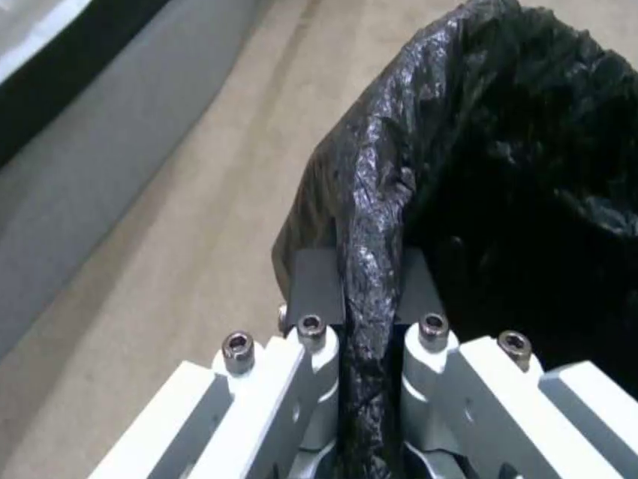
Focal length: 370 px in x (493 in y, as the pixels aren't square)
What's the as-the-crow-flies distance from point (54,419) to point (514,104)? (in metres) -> About 0.562 m.
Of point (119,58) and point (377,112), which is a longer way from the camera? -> Point (119,58).
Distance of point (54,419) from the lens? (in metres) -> About 0.464 m.
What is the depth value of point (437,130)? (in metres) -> About 0.129 m.
